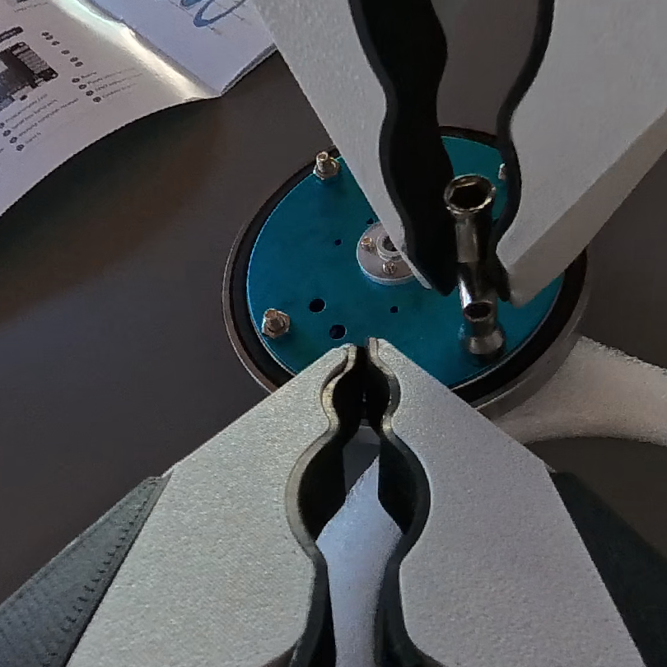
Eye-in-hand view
The picture puts point column 599, row 128 at a depth of 8.6 cm.
Seen from the camera, point column 193, row 422 lies at a depth of 18.8 cm.
In this photo, of point column 554, row 635 and point column 442, row 275, the more distant one is point column 442, row 275.
In camera coordinates, point column 210, row 196 has a depth of 23.7 cm.
The estimated distance from point column 554, row 635 to point column 193, row 422 is 13.6 cm.
